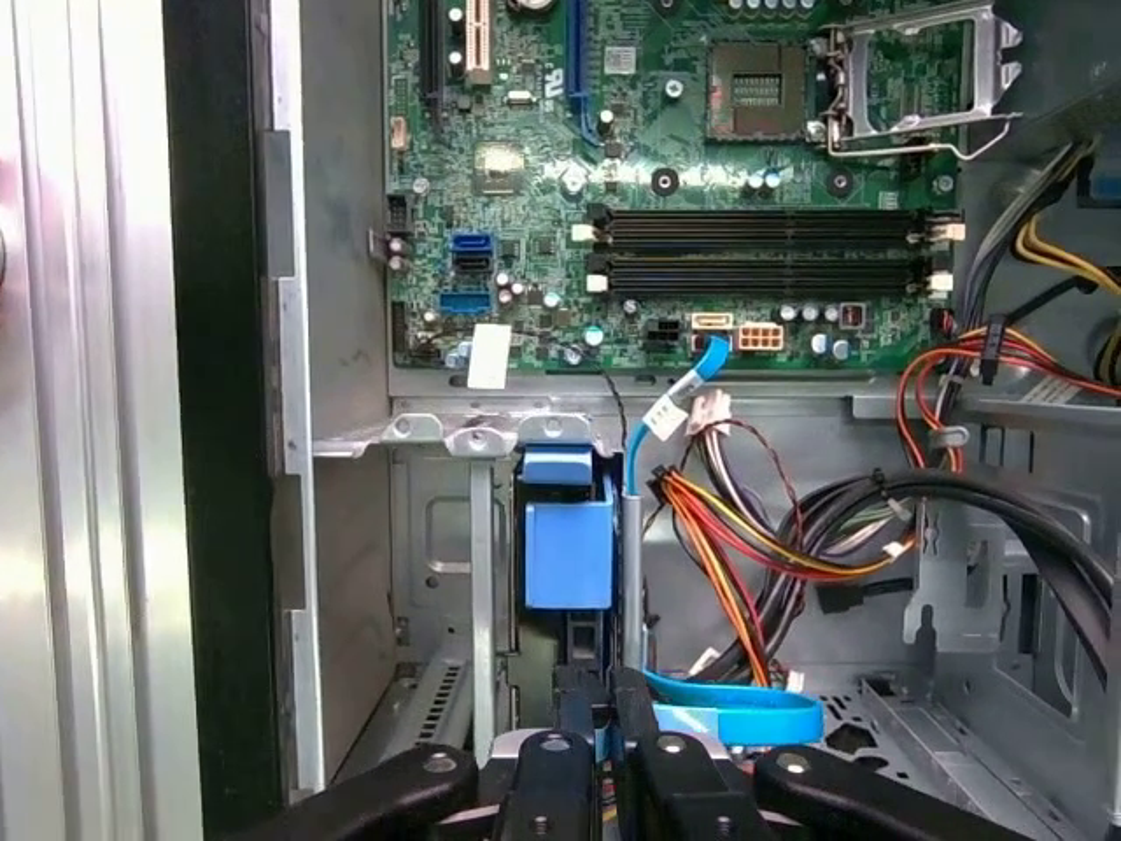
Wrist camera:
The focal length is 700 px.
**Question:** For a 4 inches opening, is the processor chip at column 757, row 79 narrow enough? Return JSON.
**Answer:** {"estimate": true}

